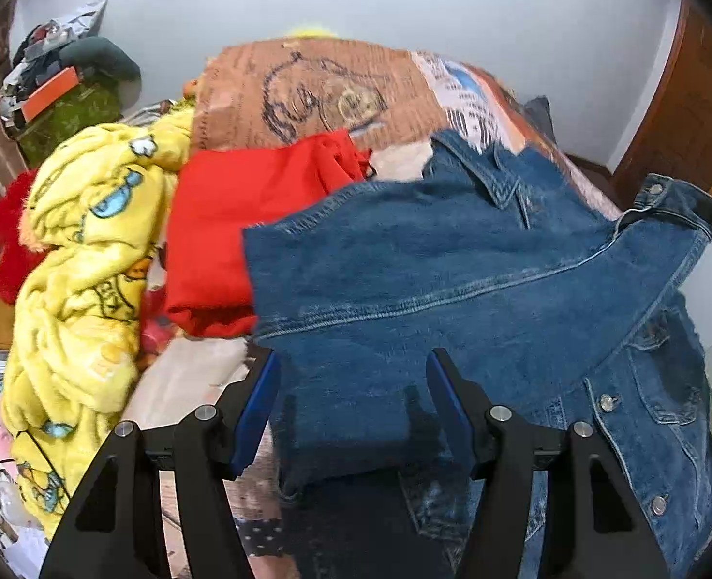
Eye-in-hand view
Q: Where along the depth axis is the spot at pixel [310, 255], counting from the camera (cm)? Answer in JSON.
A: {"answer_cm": 21.4}
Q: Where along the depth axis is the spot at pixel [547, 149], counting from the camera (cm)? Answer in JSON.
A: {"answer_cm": 45.7}
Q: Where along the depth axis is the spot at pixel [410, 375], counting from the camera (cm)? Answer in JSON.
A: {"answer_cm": 17.2}
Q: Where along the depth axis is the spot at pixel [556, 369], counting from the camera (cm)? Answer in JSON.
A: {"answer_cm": 16.5}
